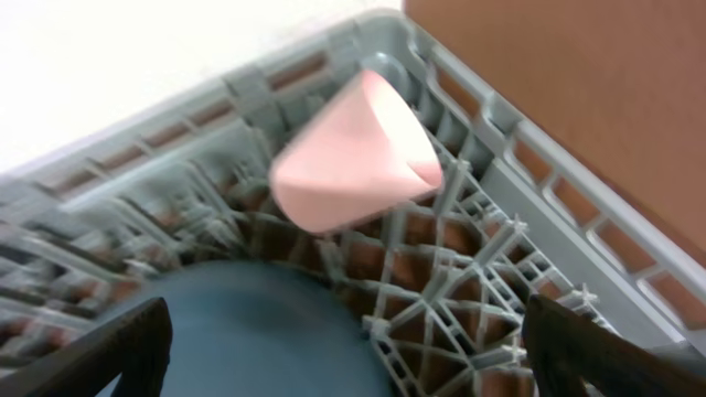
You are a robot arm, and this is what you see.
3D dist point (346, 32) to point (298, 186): 17.7 cm
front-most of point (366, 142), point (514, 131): point (366, 142)
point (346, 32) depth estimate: 31.4 cm
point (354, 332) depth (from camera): 20.7 cm
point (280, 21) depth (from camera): 37.6 cm
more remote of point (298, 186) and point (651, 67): point (651, 67)
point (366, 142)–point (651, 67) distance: 23.5 cm
